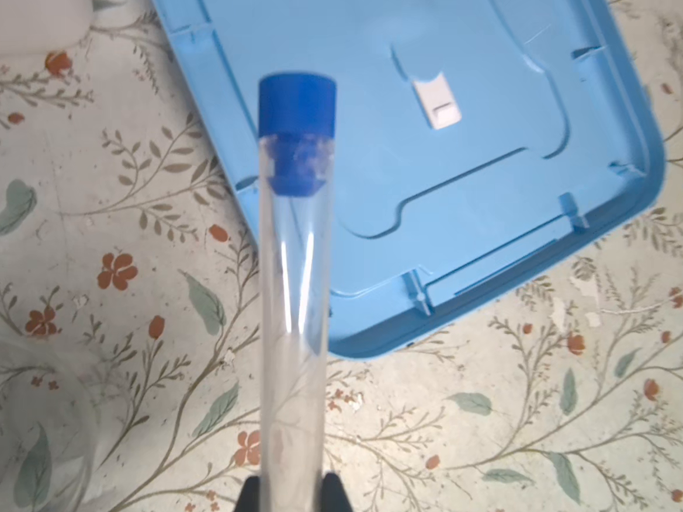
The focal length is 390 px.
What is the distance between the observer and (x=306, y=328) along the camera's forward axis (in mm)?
79

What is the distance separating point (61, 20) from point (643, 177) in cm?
31.5

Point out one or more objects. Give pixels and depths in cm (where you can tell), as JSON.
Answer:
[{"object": "blue-capped long tube", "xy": [293, 298]}, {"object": "blue lid", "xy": [427, 104], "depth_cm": 22.2}]

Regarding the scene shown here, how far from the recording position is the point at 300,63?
0.202 m

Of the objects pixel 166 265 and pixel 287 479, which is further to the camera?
pixel 166 265

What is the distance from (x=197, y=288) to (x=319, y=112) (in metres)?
0.125

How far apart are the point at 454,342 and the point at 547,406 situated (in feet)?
0.210

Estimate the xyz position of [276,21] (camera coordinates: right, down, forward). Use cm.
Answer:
(-3.4, -11.0, 20.0)

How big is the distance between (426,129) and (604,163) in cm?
11.7

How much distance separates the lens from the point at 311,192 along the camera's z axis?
0.250 ft

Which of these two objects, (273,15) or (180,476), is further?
(273,15)

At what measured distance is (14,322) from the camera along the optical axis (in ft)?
0.483

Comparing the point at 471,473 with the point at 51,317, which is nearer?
the point at 51,317

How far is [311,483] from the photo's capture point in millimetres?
83

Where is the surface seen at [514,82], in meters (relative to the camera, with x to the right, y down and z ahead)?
(0.097, -0.093, 0.245)

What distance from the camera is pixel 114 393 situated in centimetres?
15.6

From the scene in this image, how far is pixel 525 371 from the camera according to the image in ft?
0.747

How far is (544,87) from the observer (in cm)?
25.3
